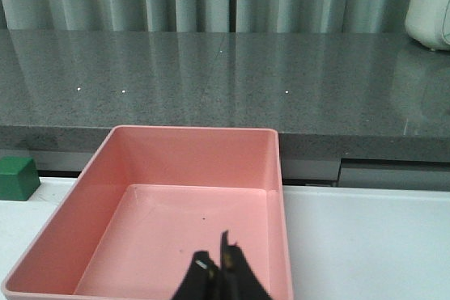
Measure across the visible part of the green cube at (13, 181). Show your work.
Real size ~ 6.6 cm
Edges: (13, 157), (13, 200)
Size in the image = 200 - 157 = 43 px
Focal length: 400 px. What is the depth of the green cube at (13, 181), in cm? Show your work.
Depth = focal length * real size / size in the image = 400 * 6.6 / 43 = 61.4 cm
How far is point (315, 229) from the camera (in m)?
0.54
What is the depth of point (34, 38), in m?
1.08
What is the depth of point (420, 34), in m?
0.91
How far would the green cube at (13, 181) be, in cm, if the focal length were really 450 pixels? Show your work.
Depth = focal length * real size / size in the image = 450 * 6.6 / 43 = 69.1 cm
